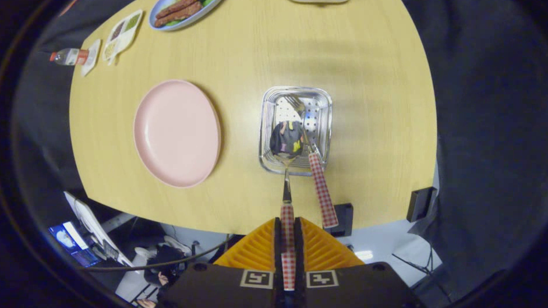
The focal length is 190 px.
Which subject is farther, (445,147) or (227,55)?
(445,147)

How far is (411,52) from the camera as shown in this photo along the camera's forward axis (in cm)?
22.6

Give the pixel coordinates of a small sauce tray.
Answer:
(123, 34)

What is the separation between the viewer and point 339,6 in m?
0.23

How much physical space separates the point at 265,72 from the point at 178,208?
36.1cm

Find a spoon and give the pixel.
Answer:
[287, 145]

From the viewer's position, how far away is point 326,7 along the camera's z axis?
231mm

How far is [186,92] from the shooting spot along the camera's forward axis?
29.8cm

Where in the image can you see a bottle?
(69, 56)

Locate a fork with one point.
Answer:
[315, 168]

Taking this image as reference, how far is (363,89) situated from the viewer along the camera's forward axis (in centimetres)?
26.6

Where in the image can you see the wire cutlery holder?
(268,113)

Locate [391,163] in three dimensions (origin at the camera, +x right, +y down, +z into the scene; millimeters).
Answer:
(205, 22, 285)

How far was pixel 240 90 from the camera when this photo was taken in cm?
29.6

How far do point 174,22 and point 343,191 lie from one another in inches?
20.53

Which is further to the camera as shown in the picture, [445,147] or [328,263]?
[445,147]

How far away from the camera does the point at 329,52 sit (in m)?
0.26

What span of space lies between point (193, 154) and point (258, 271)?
301 millimetres

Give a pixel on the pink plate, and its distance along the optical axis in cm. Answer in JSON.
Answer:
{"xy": [177, 132], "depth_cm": 32.4}

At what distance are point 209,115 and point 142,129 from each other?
17.0cm

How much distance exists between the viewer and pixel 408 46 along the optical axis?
22.4 cm

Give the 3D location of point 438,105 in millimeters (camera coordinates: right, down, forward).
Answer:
(837, -274, 646)

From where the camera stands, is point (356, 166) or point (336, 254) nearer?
point (336, 254)
